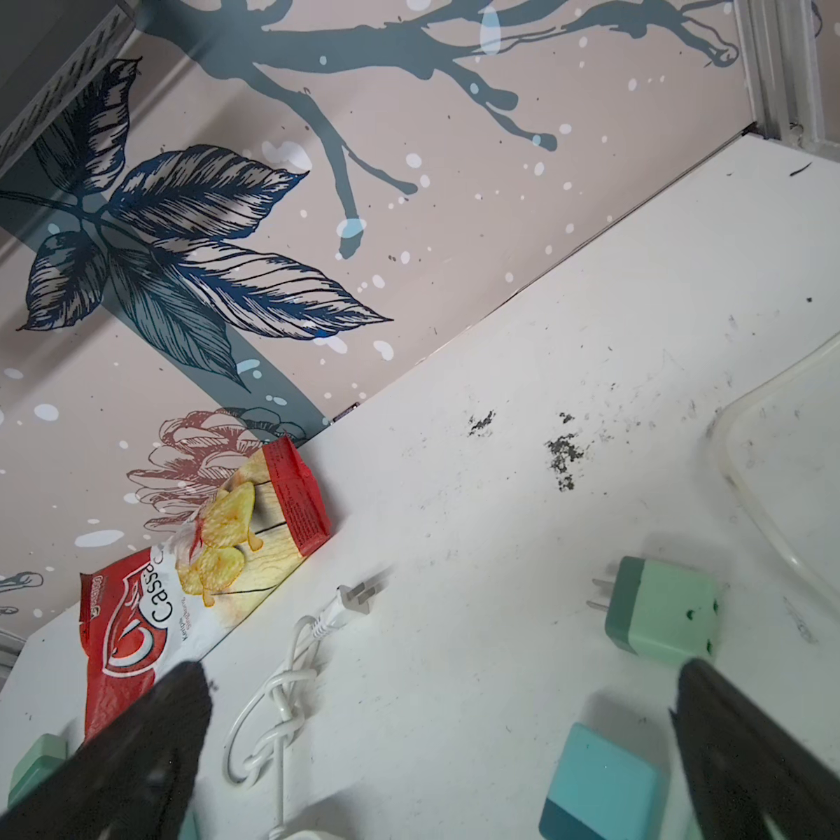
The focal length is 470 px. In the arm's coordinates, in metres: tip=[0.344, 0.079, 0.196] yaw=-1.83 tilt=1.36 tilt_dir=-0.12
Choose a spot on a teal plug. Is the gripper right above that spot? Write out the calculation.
Teal plug: at (602, 789)
Where the gripper would land: (685, 836)
Offset right in the picture ≈ -0.022 m
Offset up in the picture ≈ 0.013 m
Picture right, in the arm's axes = (cos(yaw), sin(yaw)) = (cos(-1.83), sin(-1.83)) = (-0.256, -0.967)
Picture up, in the arm's axes = (-sin(yaw), cos(yaw)) = (0.967, -0.256)
Move = offset right × picture right + offset up × picture up = -0.022 × (-0.256, -0.967) + 0.013 × (0.967, -0.256) = (0.018, 0.018) m
Goal = tip + move = (0.344, 0.079) + (0.018, 0.018) = (0.362, 0.097) m
Length of the move = √(0.018² + 0.018²) = 0.025 m
Lined up (within 0.02 m)? 0.025 ≥ 0.02, so no
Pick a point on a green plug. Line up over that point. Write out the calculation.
Green plug: at (661, 611)
Where the gripper would land: (685, 836)
Offset right in the picture ≈ 0.024 m (as if seen from straight overhead; perspective puts the point's pixel left of the landing spot)
Offset up in the picture ≈ 0.073 m
Picture right, in the arm's axes = (cos(yaw), sin(yaw)) = (cos(-1.83), sin(-1.83)) = (-0.256, -0.967)
Picture up, in the arm's axes = (-sin(yaw), cos(yaw)) = (0.967, -0.256)
Move = offset right × picture right + offset up × picture up = 0.024 × (-0.256, -0.967) + 0.073 × (0.967, -0.256) = (0.064, -0.042) m
Goal = tip + move = (0.344, 0.079) + (0.064, -0.042) = (0.408, 0.037) m
Length of the move = √(0.064² + (-0.042)²) = 0.077 m
Lined up already (within 0.02 m)? 0.077 ≥ 0.02, so no
